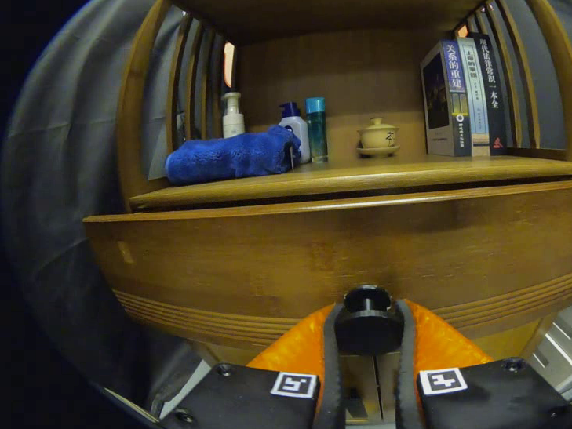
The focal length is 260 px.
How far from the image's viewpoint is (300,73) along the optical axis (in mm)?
491

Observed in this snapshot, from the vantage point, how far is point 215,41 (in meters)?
0.401

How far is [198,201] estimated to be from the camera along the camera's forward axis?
245 millimetres

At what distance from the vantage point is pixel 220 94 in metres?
0.466

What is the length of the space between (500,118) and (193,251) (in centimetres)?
44.5

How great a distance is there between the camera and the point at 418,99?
43.9 centimetres

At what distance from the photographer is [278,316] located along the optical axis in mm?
163

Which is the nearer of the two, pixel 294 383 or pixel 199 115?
pixel 294 383

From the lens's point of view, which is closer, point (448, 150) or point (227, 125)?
point (448, 150)

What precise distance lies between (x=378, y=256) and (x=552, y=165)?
0.706 feet

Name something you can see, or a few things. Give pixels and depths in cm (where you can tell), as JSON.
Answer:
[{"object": "cabinet", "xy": [551, 67]}, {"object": "bench", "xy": [363, 178], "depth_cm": 19.8}, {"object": "white pump bottle", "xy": [233, 116], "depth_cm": 47.2}, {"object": "teal bottle", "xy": [317, 129], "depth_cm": 45.0}, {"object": "saucer", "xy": [377, 151], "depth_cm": 42.7}, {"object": "folded blue towel", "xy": [229, 156], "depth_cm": 29.4}]

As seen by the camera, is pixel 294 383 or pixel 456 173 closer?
pixel 294 383

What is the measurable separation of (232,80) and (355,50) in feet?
0.935

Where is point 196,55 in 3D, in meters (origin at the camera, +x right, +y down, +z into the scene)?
(-0.190, -0.305, 0.352)

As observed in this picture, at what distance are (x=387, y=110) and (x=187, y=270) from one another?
1.635ft

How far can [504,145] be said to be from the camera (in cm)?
27.8

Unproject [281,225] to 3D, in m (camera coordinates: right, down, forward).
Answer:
(-0.003, 0.007, 0.146)

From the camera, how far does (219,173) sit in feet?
1.026
